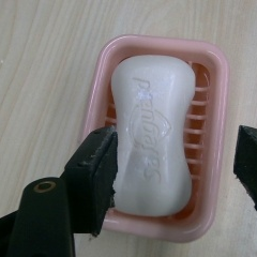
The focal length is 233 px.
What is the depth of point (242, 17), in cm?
18.1
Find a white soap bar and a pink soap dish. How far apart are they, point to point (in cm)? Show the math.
White soap bar: pixel (151, 137), depth: about 12.1 cm
Pink soap dish: pixel (215, 96), depth: about 13.9 cm
Offset in the image plane: about 4.5 cm
Depth offset = 13.9 - 12.1 = 1.8 cm
Distance = sqrt(offset in the image plane^2 + depth offset^2) = sqrt(4.5^2 + 1.8^2) = 4.8 cm
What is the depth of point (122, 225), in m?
0.132
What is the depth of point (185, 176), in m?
0.125
